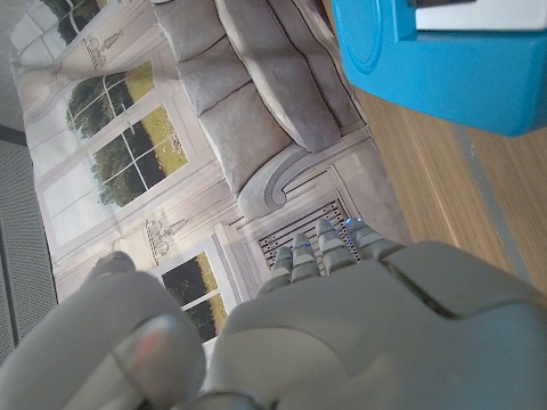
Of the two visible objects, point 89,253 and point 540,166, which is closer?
point 540,166

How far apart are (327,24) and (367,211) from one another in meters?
0.41

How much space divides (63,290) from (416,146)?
86.6 cm

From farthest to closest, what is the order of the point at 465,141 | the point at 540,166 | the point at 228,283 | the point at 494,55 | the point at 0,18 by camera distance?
the point at 0,18 > the point at 228,283 > the point at 465,141 > the point at 540,166 > the point at 494,55

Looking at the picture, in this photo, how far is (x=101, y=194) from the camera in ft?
2.13

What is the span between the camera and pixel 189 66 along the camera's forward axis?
0.65 m

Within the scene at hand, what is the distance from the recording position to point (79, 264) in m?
0.65

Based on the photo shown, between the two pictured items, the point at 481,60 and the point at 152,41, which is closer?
the point at 481,60

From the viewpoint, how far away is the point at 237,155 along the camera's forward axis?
58.0 centimetres

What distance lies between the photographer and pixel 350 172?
539 mm

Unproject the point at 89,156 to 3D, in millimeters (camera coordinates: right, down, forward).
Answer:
(-492, -118, 659)

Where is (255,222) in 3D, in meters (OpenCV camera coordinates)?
(-0.040, 0.036, 0.553)

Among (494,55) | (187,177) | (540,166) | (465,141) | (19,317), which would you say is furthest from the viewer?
(19,317)

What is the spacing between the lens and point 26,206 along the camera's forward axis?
4.333 feet

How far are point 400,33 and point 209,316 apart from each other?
21.86 inches

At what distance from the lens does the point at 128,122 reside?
63.9cm

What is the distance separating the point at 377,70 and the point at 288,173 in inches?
15.23

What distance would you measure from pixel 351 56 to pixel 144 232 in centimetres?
59.7

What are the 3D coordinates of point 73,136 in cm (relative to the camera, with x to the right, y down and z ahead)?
(-55.2, -17.4, 68.0)

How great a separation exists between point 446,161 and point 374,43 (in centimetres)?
19.7

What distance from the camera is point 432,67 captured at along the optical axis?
0.12 metres

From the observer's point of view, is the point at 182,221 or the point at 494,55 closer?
the point at 494,55

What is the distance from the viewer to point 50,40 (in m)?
0.79
